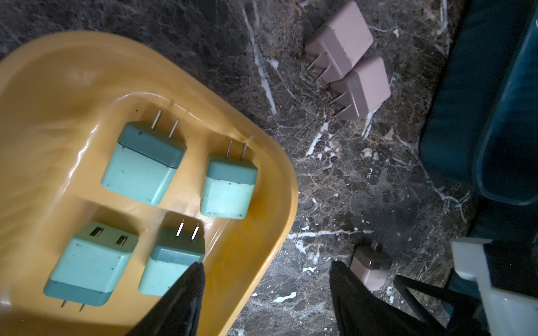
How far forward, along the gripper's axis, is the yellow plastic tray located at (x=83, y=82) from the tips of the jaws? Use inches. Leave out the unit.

2.2

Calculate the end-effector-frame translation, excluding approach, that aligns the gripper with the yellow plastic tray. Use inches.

left: 4.2, then up: 3.1

